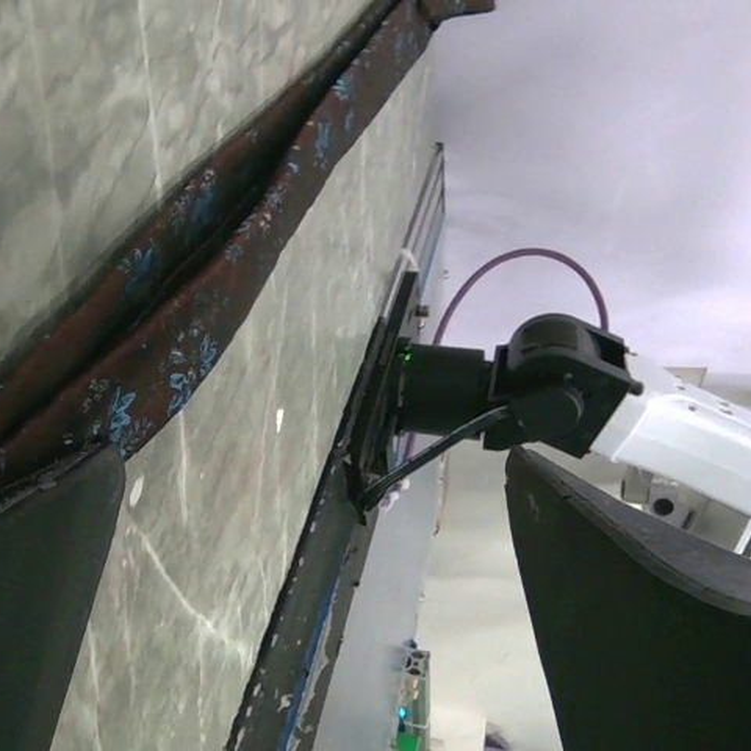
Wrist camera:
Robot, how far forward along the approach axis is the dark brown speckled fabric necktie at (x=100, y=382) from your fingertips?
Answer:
0.5 centimeters
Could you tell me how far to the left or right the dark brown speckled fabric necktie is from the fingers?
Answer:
left by 4.2 centimeters
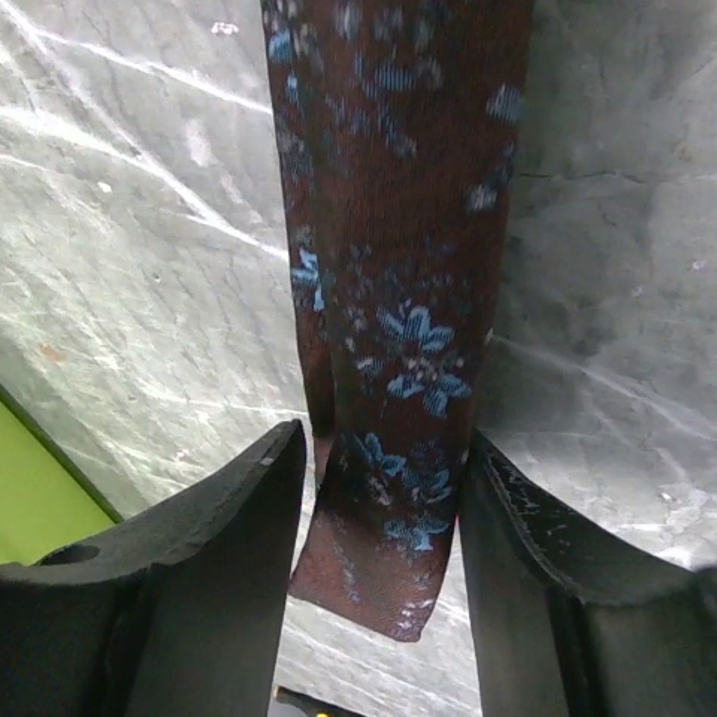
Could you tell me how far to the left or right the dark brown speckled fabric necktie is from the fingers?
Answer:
right by 0.5 centimeters
